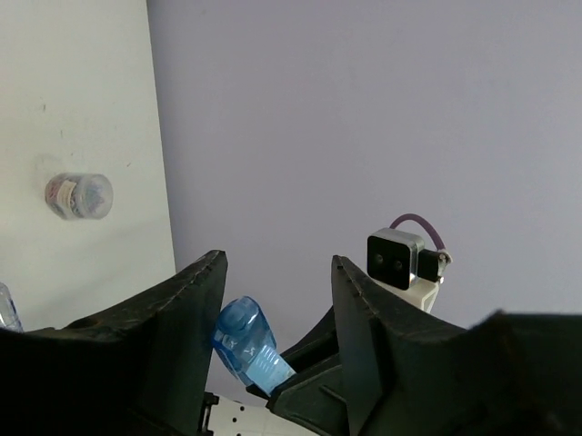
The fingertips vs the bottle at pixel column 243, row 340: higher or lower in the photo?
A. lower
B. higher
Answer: B. higher
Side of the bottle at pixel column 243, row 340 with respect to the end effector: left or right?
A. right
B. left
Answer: B. left
